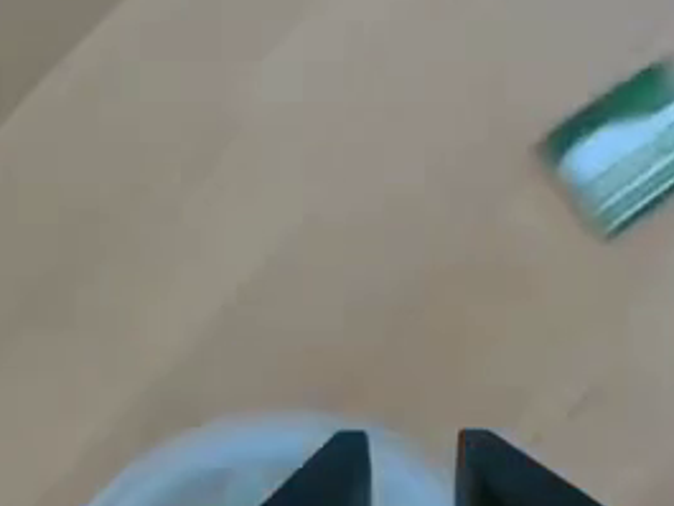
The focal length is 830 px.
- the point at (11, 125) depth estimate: 26.2 centimetres.
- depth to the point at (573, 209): 27.6 centimetres.
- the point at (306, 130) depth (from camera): 27.2 centimetres.
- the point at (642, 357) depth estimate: 26.9 centimetres.
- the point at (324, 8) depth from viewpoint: 28.1 centimetres.
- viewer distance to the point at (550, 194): 27.6 centimetres.
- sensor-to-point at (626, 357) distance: 26.8 centimetres.
